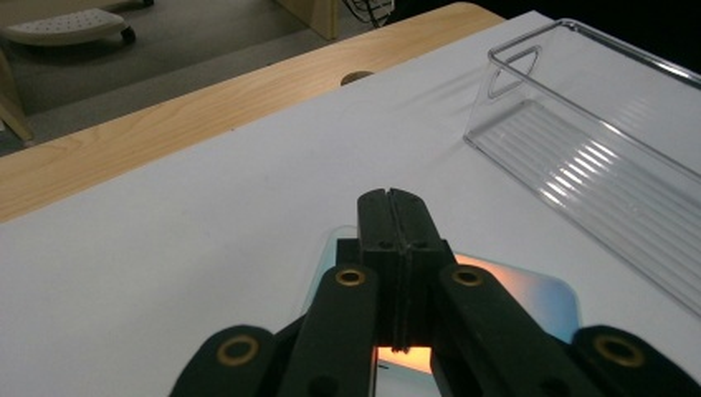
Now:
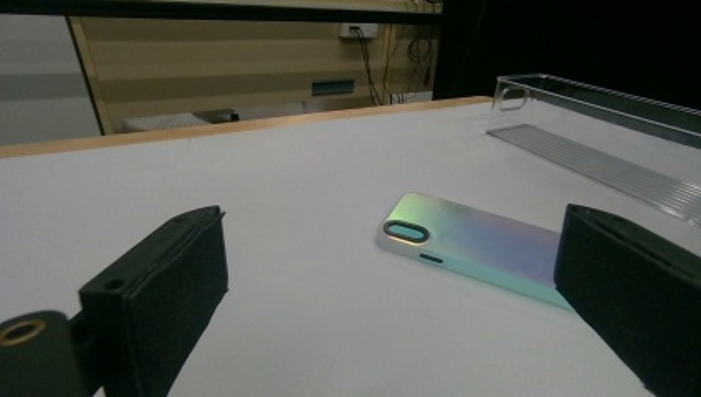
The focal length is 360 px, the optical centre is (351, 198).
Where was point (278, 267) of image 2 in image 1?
out of view
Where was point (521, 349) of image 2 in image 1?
out of view
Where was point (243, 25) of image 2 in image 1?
out of view
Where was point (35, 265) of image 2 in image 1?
out of view
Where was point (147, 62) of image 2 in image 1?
out of view
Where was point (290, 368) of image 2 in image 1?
out of view
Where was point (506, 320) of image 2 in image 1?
out of view
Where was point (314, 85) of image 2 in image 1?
out of view
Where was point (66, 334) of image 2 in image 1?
on the gripper
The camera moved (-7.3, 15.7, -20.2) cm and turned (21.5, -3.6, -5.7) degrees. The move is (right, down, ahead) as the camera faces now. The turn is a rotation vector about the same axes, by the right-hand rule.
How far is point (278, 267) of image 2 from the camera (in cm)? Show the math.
Match in image 1: out of view, so can't triangulate
Depth ≈ 23.0 cm
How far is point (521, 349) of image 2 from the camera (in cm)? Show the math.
Match in image 1: out of view, so can't triangulate
Depth ≈ 18.6 cm
